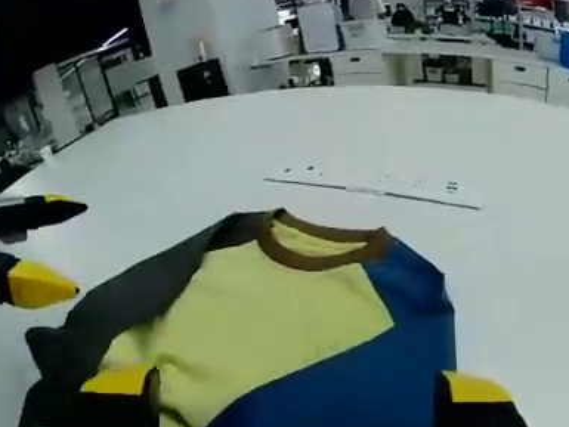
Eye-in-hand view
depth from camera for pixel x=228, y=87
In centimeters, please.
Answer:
Pixel x=228, y=87 sits about 246.1 cm away.
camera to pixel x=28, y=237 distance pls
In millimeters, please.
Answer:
About 514 mm from the camera.
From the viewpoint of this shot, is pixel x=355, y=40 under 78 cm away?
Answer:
No
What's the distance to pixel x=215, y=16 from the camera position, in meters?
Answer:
Roughly 2.157 m.
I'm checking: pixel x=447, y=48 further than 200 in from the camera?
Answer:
No
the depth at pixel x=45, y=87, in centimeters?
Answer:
Roughly 410.2 cm.
